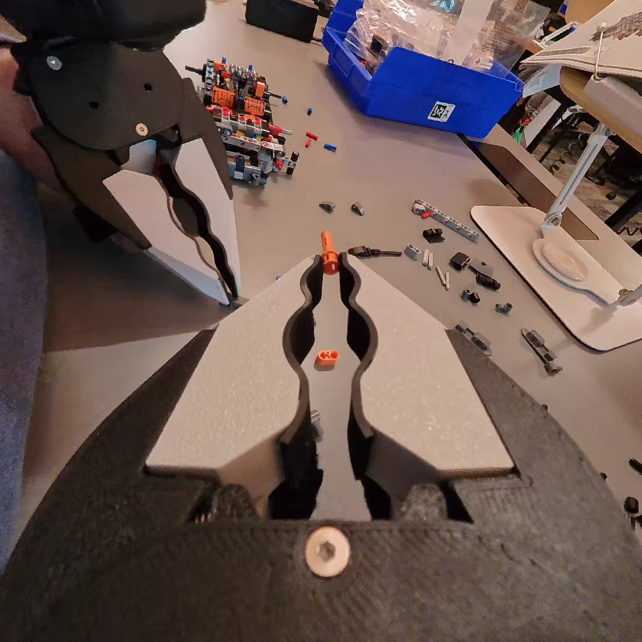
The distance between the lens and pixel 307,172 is 40.8 cm.
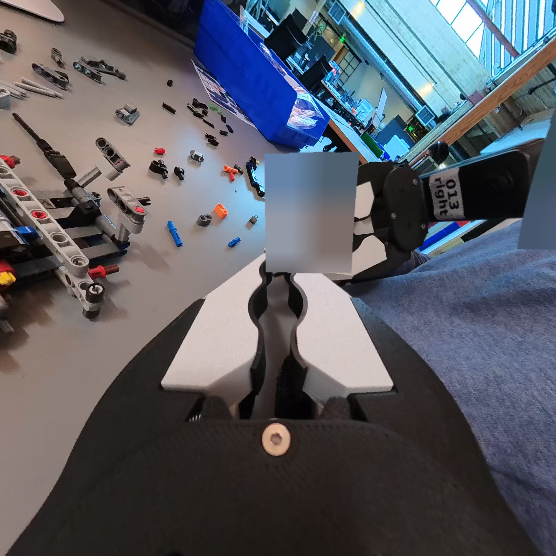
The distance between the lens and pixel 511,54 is 395.0 cm.
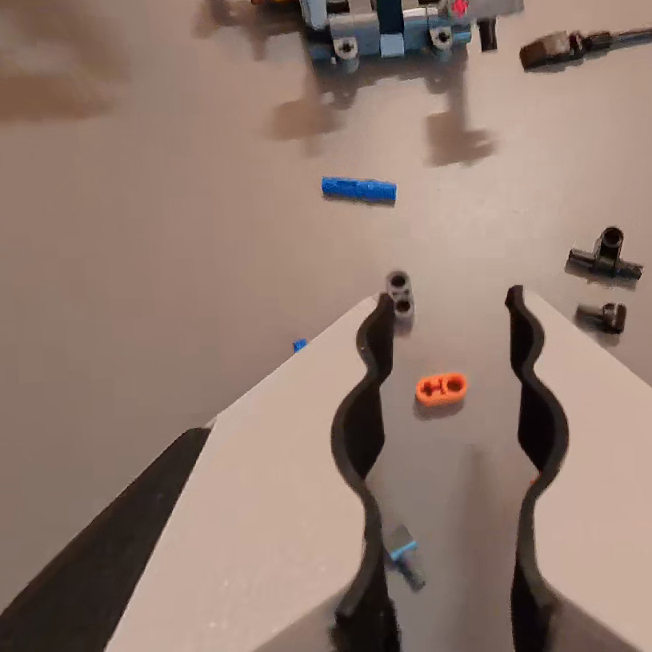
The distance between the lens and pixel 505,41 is 22.8 cm.
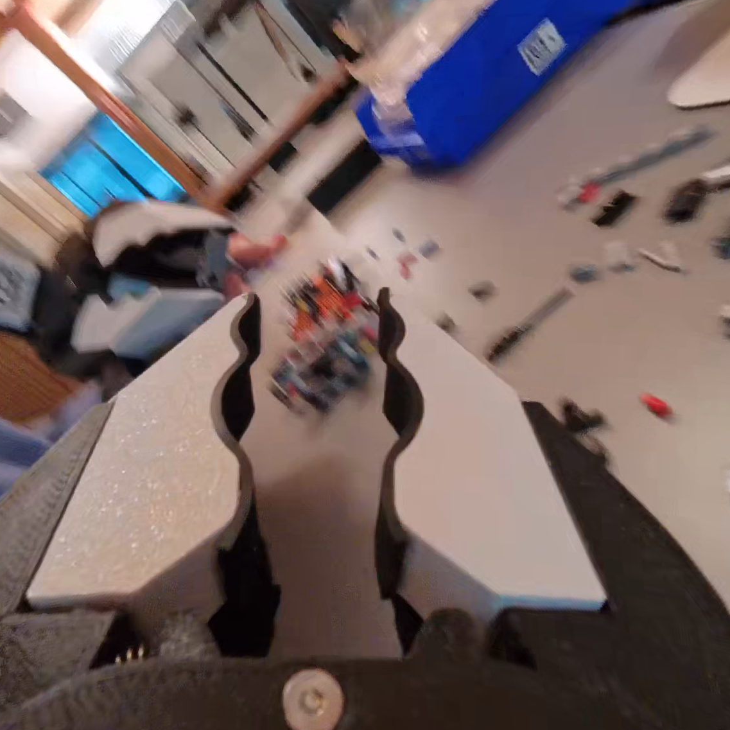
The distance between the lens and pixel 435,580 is 7.1 cm.
